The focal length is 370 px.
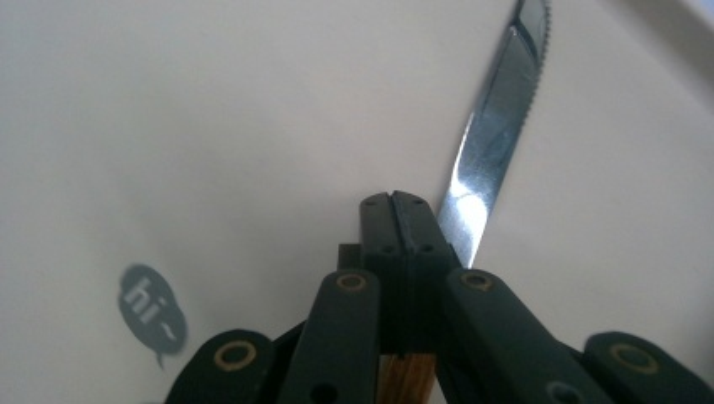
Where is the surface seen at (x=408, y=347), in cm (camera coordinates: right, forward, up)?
(1.2, 8.0, -3.2)

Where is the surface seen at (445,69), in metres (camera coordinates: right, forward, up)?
(0.029, 0.116, 0.042)

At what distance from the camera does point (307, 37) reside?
12.2 centimetres

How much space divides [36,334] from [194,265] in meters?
0.06

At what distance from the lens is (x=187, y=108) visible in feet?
0.41

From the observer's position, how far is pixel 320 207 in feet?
0.38

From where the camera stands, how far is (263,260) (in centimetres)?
11.4

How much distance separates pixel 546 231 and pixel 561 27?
64mm

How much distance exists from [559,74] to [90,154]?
6.20 inches

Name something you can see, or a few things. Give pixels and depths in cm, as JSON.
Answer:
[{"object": "serrated steel blade", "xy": [492, 143], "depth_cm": 11.1}]

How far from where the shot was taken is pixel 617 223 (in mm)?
104

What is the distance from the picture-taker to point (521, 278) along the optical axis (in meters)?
0.10

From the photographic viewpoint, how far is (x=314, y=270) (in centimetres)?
11.2

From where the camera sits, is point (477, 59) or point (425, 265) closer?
point (425, 265)

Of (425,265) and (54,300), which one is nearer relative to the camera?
(425,265)

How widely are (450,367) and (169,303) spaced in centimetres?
8.9

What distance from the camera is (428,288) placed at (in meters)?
0.08
